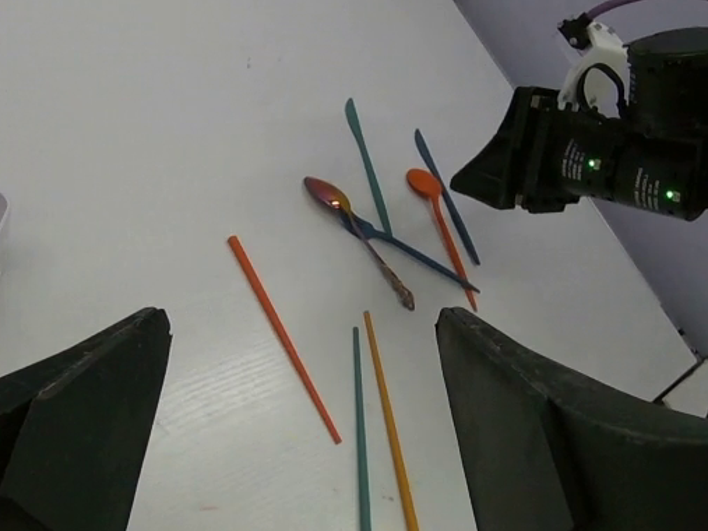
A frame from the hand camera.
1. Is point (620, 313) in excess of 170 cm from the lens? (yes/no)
no
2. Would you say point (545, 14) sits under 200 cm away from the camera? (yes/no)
yes
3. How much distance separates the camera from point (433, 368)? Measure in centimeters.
50.7 cm
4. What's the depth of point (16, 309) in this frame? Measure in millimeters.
346 mm
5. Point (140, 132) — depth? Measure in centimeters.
46.1 cm
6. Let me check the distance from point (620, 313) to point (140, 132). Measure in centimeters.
59.9 cm
